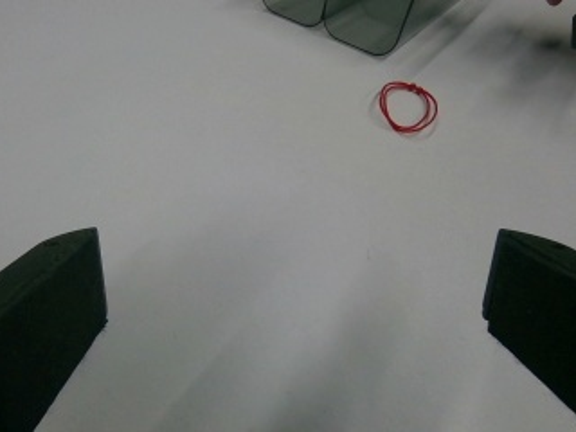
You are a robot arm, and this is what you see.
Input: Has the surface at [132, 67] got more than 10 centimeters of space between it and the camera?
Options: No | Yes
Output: Yes
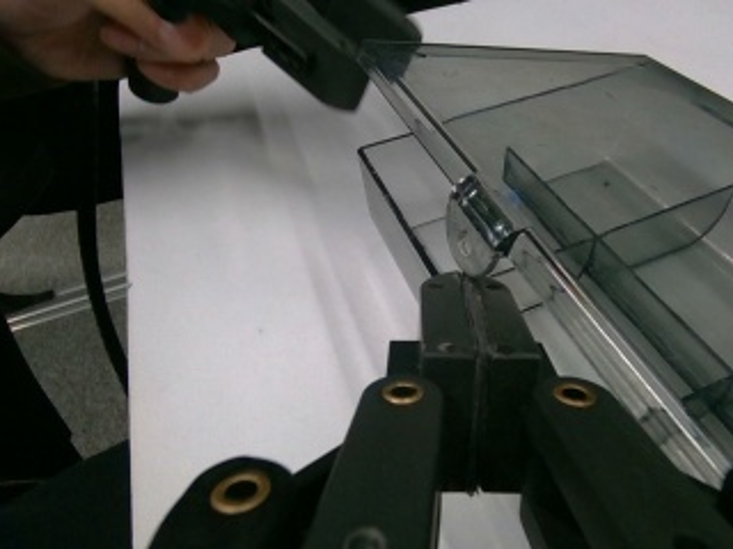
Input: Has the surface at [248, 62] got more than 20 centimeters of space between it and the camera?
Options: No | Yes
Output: Yes
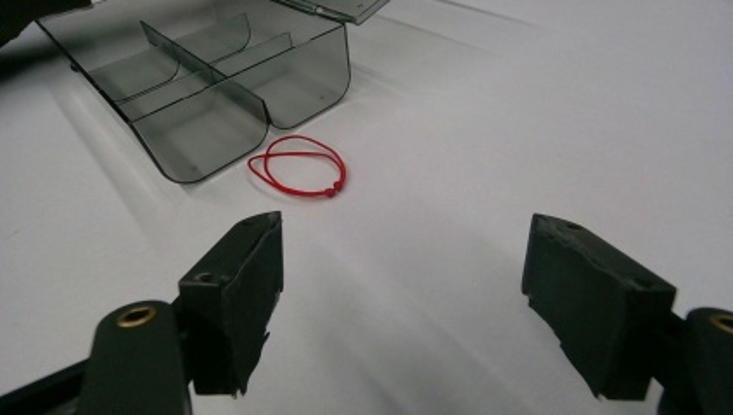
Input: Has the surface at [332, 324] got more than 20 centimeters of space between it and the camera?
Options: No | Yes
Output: No
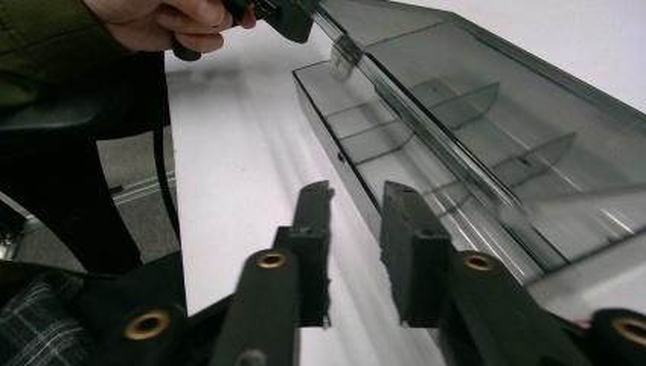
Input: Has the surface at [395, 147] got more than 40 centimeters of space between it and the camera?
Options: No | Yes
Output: No
